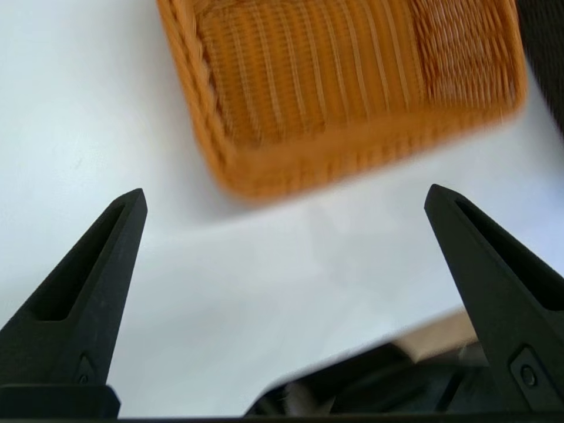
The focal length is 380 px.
From the look of it, the orange basket located at 339,89 is 36.1 cm from the camera.
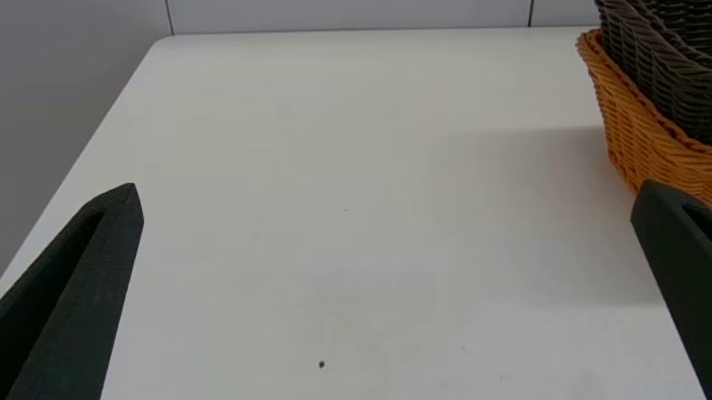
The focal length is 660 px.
From the look of it, the point at 424,237 is 45.0 cm from the camera.
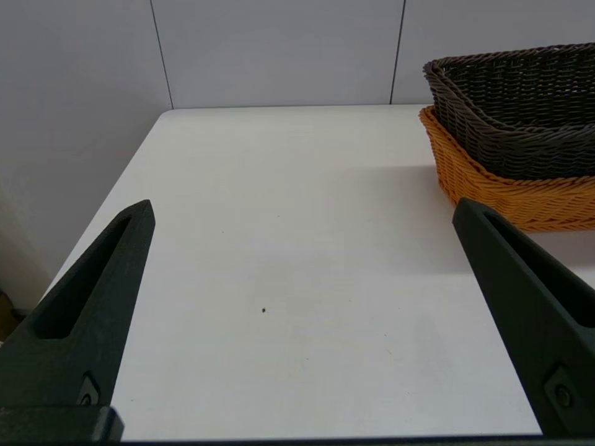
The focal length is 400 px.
From the look of it, the stacked dark basket located at 553,112 is 53.6 cm from the camera.
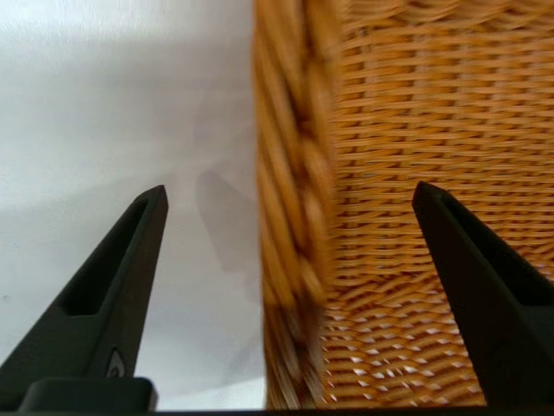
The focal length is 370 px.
From the look of it, the orange basket located at 470,116 is 17.2 cm from the camera.
